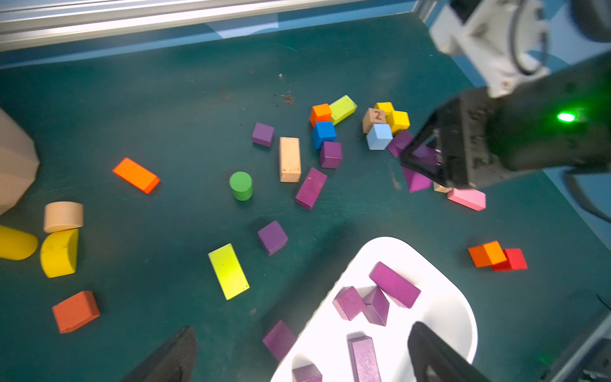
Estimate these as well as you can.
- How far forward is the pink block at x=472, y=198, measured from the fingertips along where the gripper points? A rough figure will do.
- ~27 centimeters.
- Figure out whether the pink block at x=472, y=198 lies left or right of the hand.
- Right.
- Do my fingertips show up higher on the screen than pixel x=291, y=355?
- Yes.
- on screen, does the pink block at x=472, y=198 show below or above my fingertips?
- Above.
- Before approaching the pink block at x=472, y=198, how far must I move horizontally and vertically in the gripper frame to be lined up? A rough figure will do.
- 30 centimeters to the right / 7 centimeters down.
